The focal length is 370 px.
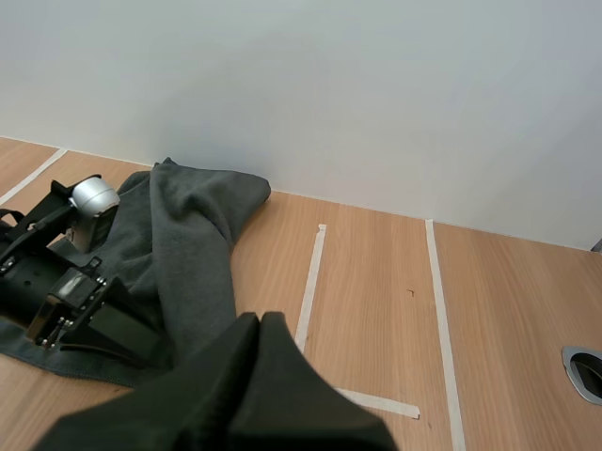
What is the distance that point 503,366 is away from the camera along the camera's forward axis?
404 millimetres

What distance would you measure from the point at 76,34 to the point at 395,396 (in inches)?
22.73

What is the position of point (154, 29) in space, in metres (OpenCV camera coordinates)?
(-0.185, -0.245, 0.442)

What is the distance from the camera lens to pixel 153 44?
0.46 meters

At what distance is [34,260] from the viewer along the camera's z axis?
261 mm

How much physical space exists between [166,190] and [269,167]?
0.517 ft

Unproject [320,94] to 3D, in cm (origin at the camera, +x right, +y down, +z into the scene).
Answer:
(1.9, -17.3, 46.7)

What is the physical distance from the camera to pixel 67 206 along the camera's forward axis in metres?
0.27

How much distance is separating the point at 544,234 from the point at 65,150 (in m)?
0.78

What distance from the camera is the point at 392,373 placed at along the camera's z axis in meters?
0.39

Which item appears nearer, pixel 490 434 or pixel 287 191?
pixel 490 434

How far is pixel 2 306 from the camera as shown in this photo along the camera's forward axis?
0.821 feet

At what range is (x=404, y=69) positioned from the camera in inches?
16.89

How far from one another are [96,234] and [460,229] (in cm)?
49.7

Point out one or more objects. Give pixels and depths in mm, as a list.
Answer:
- towel (193, 225): 444 mm
- round metal grommet (585, 365): 417 mm

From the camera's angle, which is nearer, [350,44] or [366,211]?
[350,44]

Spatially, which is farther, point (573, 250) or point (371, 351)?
point (573, 250)

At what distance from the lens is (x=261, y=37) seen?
429 millimetres
